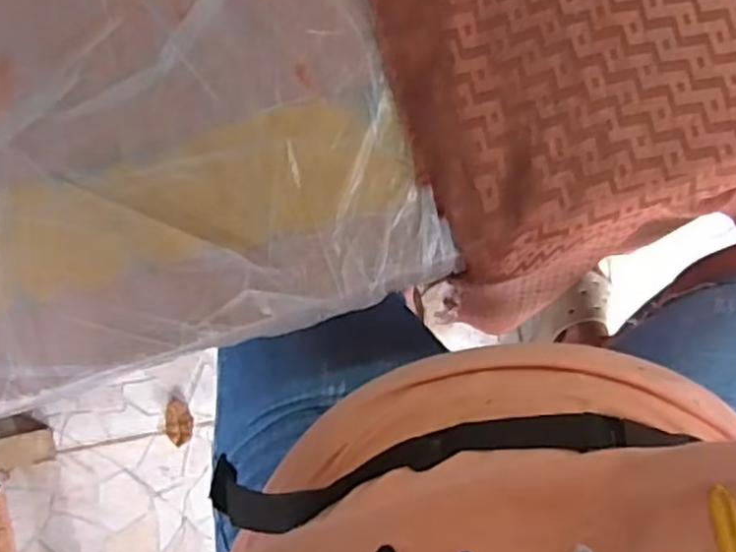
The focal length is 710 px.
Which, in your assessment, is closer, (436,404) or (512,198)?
(436,404)

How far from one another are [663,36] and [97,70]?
323 millimetres

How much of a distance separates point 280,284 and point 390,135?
104 mm

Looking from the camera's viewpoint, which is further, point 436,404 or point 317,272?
point 317,272

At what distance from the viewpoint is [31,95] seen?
1.449 ft

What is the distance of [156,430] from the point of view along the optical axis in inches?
42.70

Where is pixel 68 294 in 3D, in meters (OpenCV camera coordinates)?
(-0.164, 0.012, 0.425)

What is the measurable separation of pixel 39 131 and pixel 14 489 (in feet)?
2.655

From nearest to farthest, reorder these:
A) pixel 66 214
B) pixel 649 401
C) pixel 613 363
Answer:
pixel 649 401 < pixel 613 363 < pixel 66 214

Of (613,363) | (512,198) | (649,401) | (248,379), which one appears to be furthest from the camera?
(248,379)

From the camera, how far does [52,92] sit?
44.1 centimetres

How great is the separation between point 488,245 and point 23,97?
0.911ft

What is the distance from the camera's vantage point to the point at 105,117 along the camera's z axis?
43.4 centimetres

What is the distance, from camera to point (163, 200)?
0.420m

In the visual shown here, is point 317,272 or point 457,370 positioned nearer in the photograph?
point 457,370

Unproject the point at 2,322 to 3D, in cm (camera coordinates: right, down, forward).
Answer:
(-20.2, 2.7, 43.3)

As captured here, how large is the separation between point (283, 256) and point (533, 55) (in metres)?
0.181

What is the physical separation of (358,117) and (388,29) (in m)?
0.053

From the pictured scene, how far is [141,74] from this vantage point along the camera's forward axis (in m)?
0.432

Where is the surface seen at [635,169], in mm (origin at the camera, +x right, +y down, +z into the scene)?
(150, -60, 380)

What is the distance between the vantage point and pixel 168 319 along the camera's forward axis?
0.416m

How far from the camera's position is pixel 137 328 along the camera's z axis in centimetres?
41.8

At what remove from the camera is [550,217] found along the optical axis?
0.388 m
